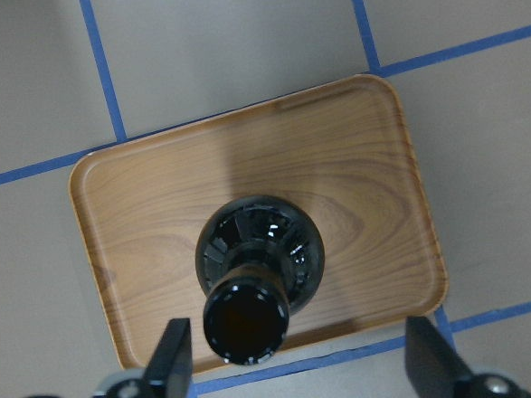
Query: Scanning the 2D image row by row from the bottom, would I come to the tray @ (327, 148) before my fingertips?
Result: No.
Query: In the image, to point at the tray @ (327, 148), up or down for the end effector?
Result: Up.
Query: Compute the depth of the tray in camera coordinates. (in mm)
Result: Approximately 395 millimeters.
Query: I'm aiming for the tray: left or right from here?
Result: Right.
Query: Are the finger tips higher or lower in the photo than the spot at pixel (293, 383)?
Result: Higher.
